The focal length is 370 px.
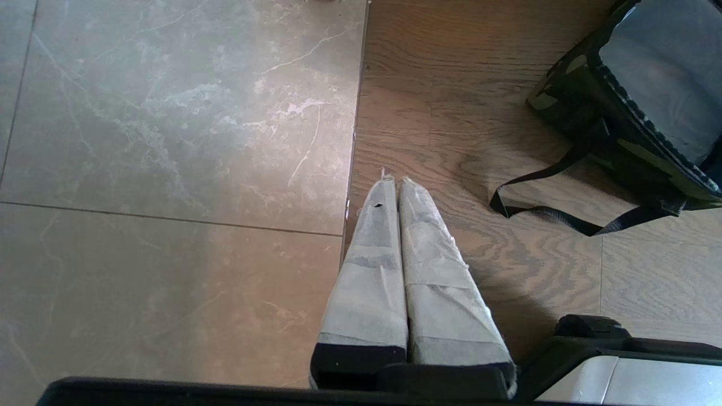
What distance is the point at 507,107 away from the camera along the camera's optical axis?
621 mm

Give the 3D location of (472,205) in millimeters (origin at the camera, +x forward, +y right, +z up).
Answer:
(604, 174, 8)

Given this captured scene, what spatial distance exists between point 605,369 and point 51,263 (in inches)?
30.90

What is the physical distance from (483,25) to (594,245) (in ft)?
1.39

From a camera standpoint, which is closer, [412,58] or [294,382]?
[294,382]

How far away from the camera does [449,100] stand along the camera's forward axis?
2.036 feet

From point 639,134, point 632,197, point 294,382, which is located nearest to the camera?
point 639,134

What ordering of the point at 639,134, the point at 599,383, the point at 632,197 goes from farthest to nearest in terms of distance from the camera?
the point at 632,197, the point at 639,134, the point at 599,383

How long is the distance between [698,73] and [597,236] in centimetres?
29.3

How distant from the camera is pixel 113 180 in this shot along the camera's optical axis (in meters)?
0.59

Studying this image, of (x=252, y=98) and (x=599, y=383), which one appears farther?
(x=252, y=98)

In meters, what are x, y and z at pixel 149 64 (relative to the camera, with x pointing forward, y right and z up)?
(0.613, -0.380, 0.254)

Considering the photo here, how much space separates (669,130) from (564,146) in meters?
0.17

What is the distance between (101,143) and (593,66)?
75.8 centimetres

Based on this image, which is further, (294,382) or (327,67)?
(327,67)

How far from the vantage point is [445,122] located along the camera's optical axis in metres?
0.62

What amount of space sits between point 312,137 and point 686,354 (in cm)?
54.5

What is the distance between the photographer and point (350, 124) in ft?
2.01

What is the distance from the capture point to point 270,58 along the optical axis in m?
0.62

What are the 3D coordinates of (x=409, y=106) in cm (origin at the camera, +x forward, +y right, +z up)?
(61.8, 7.2, 17.9)

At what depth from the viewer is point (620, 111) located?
47.4 centimetres

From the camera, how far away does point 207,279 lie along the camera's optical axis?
57.3 centimetres

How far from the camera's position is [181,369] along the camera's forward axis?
0.56 meters
